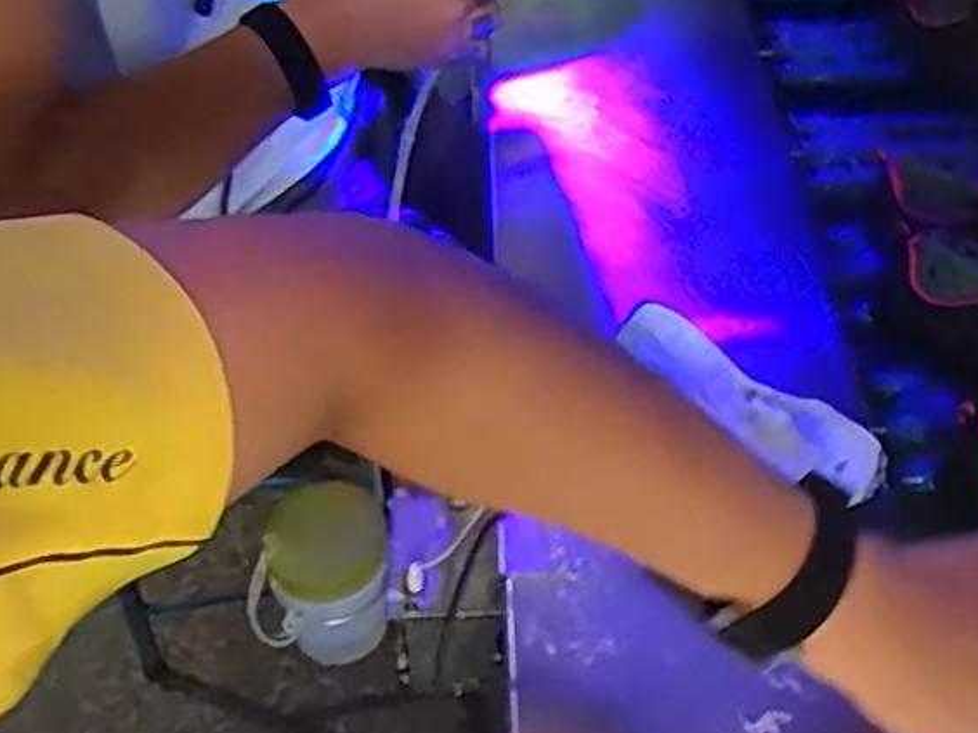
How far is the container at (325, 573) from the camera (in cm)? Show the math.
Endpoints: (328, 480), (328, 667)
Physical size ≈ 12.1 cm
Apparent size = 667 - 480 = 187 px
Focal length ≈ 980 px
Depth = focal length * physical size / apparent size = 980 * 12.1 / 187 = 63.4 cm
